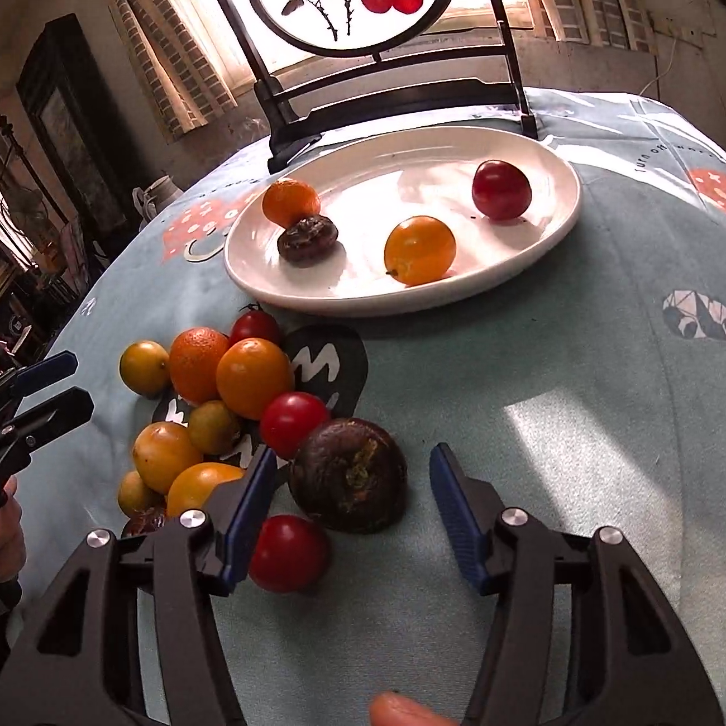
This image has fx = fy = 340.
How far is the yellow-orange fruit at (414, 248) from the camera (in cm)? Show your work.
True span ≈ 3.4 cm
Opposite edges: (388, 235), (450, 266)
Apparent span = √((450 - 388)² + (266 - 235)²) = 69 px
Depth = focal length × true span / apparent span = 340 × 3.4 / 69 = 16.8 cm
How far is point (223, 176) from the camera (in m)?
0.505
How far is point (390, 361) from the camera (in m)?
0.159
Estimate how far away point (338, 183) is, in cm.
29.5
